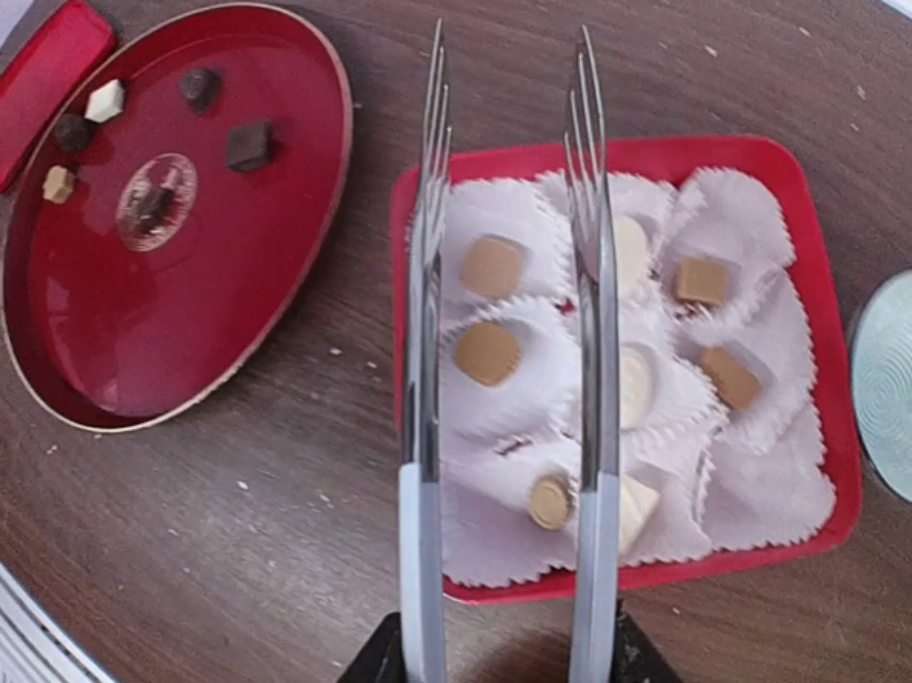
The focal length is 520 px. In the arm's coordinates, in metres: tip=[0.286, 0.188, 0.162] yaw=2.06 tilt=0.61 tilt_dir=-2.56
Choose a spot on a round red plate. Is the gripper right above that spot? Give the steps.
Round red plate: at (125, 329)
Going straight down, the gripper lands at: (529, 534)
Error right in the picture ≈ -0.249 m
Error up in the picture ≈ 0.110 m
Picture right, in the arm's axes = (cos(yaw), sin(yaw)) = (cos(2.06), sin(2.06)) = (-0.470, 0.883)
Picture up, in the arm's axes = (-sin(yaw), cos(yaw)) = (-0.883, -0.470)
Move = error right × picture right + error up × picture up = -0.249 × (-0.470, 0.883) + 0.110 × (-0.883, -0.470) = (0.020, -0.272) m
New position = tip + move = (0.286, 0.188) + (0.020, -0.272) = (0.306, -0.084) m
Length of the move = √(0.020² + (-0.272)²) = 0.273 m
Lined up (within 0.02 m)? 0.273 ≥ 0.02, so no
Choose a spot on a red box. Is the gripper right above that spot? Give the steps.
Red box: at (671, 160)
Going straight down, the gripper lands at: (529, 534)
Error right in the picture ≈ 0.074 m
Error up in the picture ≈ 0.169 m
Picture right, in the arm's axes = (cos(yaw), sin(yaw)) = (cos(2.06), sin(2.06)) = (-0.470, 0.883)
Picture up, in the arm's axes = (-sin(yaw), cos(yaw)) = (-0.883, -0.470)
Move = error right × picture right + error up × picture up = 0.074 × (-0.470, 0.883) + 0.169 × (-0.883, -0.470) = (-0.184, -0.014) m
New position = tip + move = (0.286, 0.188) + (-0.184, -0.014) = (0.102, 0.174) m
Length of the move = √((-0.184)² + (-0.014)²) = 0.185 m
Lined up (within 0.02 m)? 0.185 ≥ 0.02, so no
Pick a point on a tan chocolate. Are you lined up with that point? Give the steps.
Tan chocolate: at (735, 383)
Going straight down, the gripper lands at: (529, 534)
Error right in the picture ≈ 0.096 m
Error up in the picture ≈ 0.064 m
Picture right, in the arm's axes = (cos(yaw), sin(yaw)) = (cos(2.06), sin(2.06)) = (-0.470, 0.883)
Picture up, in the arm's axes = (-sin(yaw), cos(yaw)) = (-0.883, -0.470)
Move = error right × picture right + error up × picture up = 0.096 × (-0.470, 0.883) + 0.064 × (-0.883, -0.470) = (-0.102, 0.055) m
New position = tip + move = (0.286, 0.188) + (-0.102, 0.055) = (0.184, 0.243) m
Length of the move = √((-0.102)² + 0.055²) = 0.116 m
Lined up (within 0.02 m)? 0.116 ≥ 0.02, so no
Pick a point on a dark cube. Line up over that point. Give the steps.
Dark cube: at (248, 143)
Going straight down, the gripper lands at: (529, 534)
Error right in the picture ≈ -0.154 m
Error up in the picture ≈ 0.210 m
Picture right, in the arm's axes = (cos(yaw), sin(yaw)) = (cos(2.06), sin(2.06)) = (-0.470, 0.883)
Picture up, in the arm's axes = (-sin(yaw), cos(yaw)) = (-0.883, -0.470)
Move = error right × picture right + error up × picture up = -0.154 × (-0.470, 0.883) + 0.210 × (-0.883, -0.470) = (-0.113, -0.235) m
New position = tip + move = (0.286, 0.188) + (-0.113, -0.235) = (0.173, -0.047) m
Length of the move = √((-0.113)² + (-0.235)²) = 0.261 m
Lined up before the move (within 0.02 m)? 0.261 ≥ 0.02, so no
